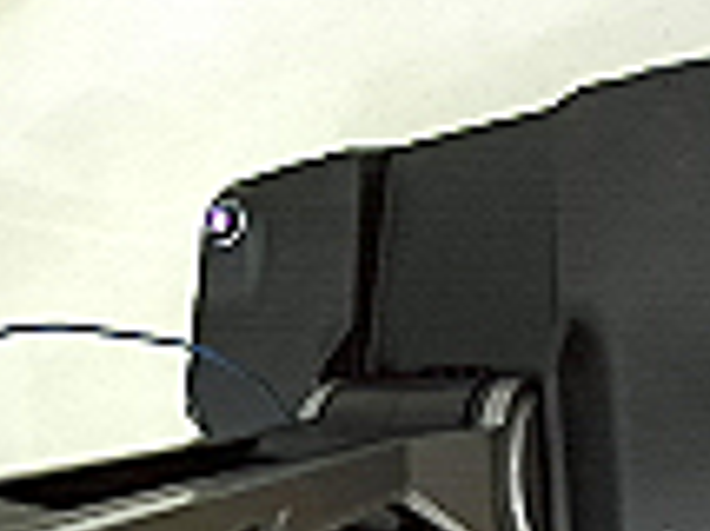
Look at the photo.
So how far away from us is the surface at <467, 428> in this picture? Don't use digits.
Fifteen inches.
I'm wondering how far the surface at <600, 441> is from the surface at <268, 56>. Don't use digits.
Thirty-five inches.
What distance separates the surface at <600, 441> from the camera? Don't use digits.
Sixteen inches.
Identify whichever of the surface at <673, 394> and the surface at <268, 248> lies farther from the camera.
The surface at <268, 248>.
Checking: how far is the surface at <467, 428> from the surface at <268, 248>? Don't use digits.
Fourteen inches.
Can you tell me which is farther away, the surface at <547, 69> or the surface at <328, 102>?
The surface at <328, 102>.
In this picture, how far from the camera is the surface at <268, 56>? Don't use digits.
Forty-two inches.
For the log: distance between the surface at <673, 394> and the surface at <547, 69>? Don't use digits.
Twenty-one inches.
